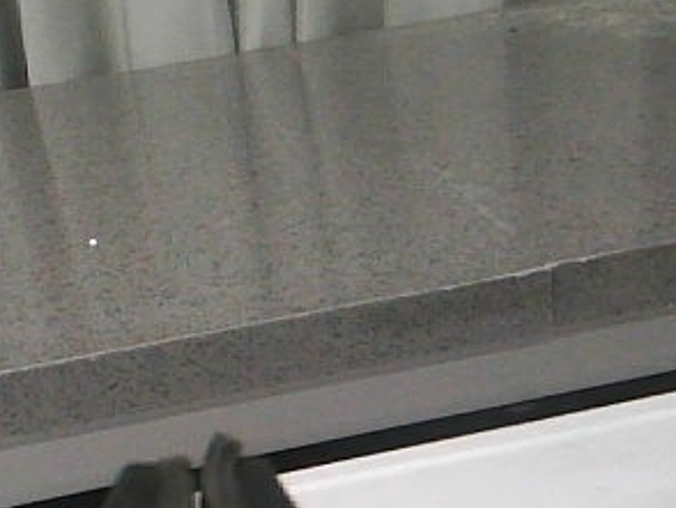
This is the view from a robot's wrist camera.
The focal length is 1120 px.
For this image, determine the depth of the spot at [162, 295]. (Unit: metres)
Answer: 0.62m.
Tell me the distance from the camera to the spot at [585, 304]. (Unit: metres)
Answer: 0.64m.
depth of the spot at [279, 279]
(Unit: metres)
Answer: 0.63m.
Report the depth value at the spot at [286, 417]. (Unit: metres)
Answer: 0.62m.
